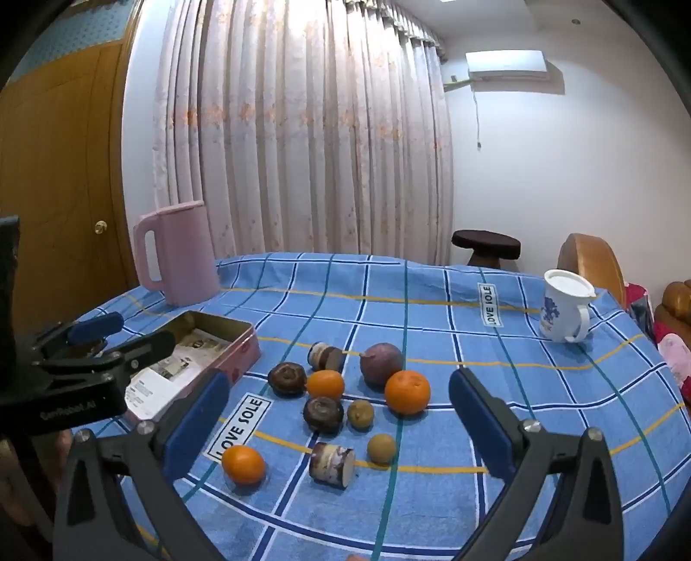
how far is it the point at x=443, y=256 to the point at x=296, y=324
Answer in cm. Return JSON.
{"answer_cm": 239.5}
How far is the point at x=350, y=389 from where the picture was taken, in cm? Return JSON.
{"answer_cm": 28.4}
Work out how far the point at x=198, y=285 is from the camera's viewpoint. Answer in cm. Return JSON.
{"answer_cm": 51.3}
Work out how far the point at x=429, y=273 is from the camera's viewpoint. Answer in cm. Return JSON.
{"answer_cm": 46.7}
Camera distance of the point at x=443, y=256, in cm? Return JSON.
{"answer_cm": 248.7}
